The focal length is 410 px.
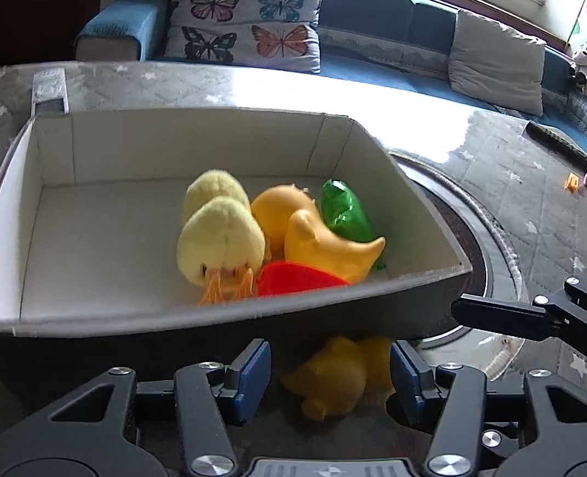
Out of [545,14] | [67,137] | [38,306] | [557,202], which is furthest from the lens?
[545,14]

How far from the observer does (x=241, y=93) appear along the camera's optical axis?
0.468 meters

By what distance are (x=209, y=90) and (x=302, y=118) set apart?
201 mm

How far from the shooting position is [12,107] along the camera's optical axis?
0.371 metres

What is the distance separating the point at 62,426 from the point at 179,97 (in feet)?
1.415

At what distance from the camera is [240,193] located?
250 millimetres

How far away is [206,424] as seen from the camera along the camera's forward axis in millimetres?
75

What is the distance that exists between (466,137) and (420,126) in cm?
7.4

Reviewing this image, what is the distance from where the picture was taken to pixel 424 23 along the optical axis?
1.631m

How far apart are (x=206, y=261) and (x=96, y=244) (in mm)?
95

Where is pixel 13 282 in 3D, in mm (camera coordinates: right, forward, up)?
(-164, 194, -24)

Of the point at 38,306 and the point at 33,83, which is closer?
the point at 38,306

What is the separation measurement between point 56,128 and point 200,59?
1206mm

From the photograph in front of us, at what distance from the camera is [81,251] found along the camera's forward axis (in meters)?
0.245

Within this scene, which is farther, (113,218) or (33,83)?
(33,83)

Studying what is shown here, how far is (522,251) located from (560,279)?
4.9 centimetres

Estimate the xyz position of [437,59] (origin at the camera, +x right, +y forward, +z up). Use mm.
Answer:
(669, 1723, 862)

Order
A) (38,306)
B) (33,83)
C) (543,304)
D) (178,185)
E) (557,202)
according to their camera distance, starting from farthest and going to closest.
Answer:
(557,202), (33,83), (178,185), (38,306), (543,304)

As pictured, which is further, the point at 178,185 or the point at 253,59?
the point at 253,59

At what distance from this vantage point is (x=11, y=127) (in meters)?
0.344

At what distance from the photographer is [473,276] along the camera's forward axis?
31.6cm

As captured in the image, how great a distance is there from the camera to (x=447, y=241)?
232 millimetres

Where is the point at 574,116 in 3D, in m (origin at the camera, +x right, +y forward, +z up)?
(1.553, 1.807, 0.707)
